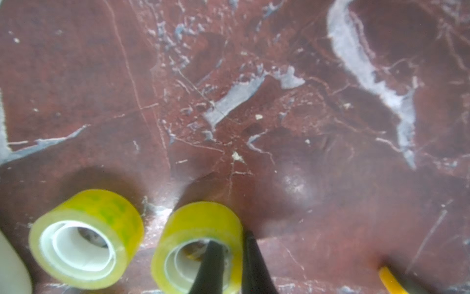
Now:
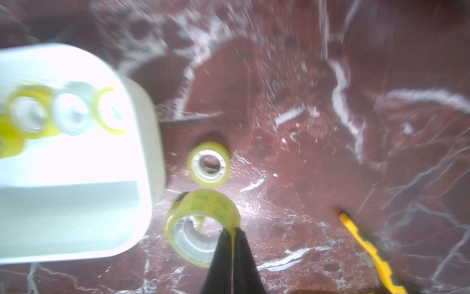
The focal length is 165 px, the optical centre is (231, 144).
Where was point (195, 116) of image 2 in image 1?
[38, 147]
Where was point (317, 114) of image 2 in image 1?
[299, 82]
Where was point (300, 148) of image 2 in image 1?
[277, 164]
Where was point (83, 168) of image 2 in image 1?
out of view
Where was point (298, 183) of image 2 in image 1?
[287, 231]
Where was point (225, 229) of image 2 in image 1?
moved
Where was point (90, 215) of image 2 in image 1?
out of view
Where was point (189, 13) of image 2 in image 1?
out of view
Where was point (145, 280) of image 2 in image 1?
out of view
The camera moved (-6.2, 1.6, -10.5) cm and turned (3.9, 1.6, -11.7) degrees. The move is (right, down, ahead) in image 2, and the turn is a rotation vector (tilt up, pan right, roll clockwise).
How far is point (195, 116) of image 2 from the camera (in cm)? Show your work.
In image 1: (38, 147)
Lens distortion: small
Without the rotation = (38, 147) rotated by (-3.9, -1.6, 11.7) degrees = (30, 118)
Disparity in x = 30 - 195 = -165 px
Pixels from centre = 30 - 231 = -201 px
Depth = (focal length · move right - pixels from centre · move ahead) / disparity = (165 · (-6.2) - (-201) · (-10.5)) / (-165) = (-1023 - 2110.5) / (-165) = -3133.5 / (-165) = 19.0 cm
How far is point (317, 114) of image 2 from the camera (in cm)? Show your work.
In image 1: (299, 82)
Lens distortion: small
Without the rotation = (299, 82) rotated by (-3.9, -1.6, 11.7) degrees = (302, 109)
Disparity in x = 302 - 317 = -15 px
Pixels from centre = 302 - 231 = 71 px
Depth = (focal length · move right - pixels from centre · move ahead) / disparity = (165 · (-6.2) - 71 · (-10.5)) / (-15) = (-1023 - (-745.5)) / (-15) = -277.5 / (-15) = 18.5 cm
